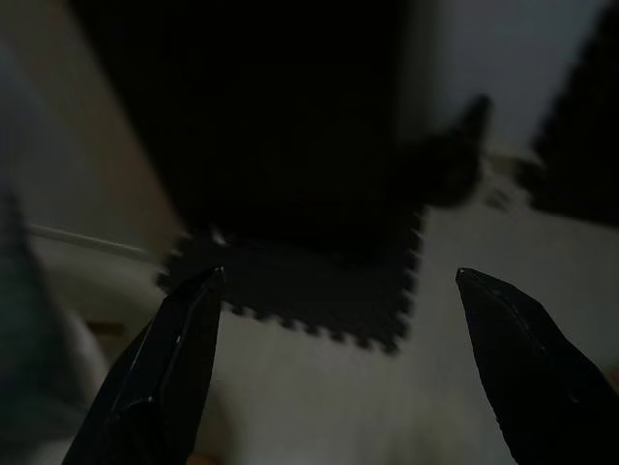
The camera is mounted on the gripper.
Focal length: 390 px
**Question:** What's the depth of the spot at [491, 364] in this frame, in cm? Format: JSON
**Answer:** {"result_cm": 9.1}

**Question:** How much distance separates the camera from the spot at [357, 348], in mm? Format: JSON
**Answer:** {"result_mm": 813}

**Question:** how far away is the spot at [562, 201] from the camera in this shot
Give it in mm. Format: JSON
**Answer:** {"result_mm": 906}

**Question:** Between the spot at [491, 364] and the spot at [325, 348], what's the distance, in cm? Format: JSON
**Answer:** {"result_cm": 75.9}

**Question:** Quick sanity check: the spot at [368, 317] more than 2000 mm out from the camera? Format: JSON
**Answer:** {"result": false}

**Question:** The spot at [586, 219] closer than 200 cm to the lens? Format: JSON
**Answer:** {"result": true}

